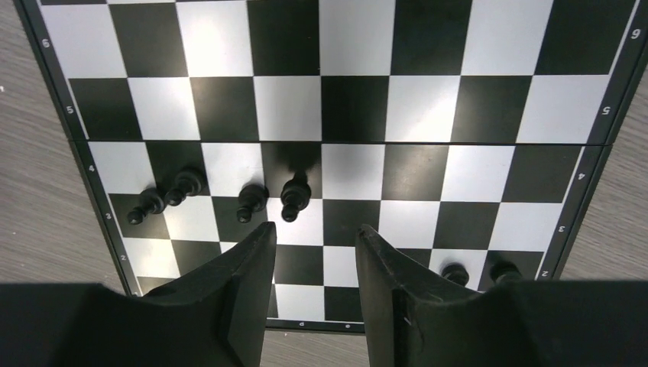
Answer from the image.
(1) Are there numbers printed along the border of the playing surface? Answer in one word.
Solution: Yes
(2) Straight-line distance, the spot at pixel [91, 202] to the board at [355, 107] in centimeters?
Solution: 18.4 cm
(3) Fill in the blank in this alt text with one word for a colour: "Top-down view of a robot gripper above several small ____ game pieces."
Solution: Black
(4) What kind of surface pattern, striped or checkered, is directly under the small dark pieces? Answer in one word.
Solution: Checkered
